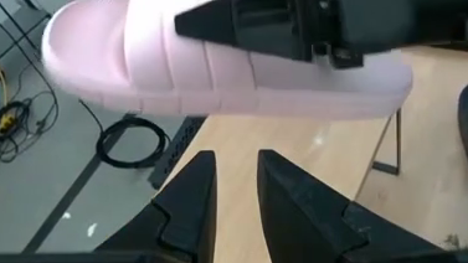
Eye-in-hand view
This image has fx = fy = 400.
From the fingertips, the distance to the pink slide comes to 15.2 cm.
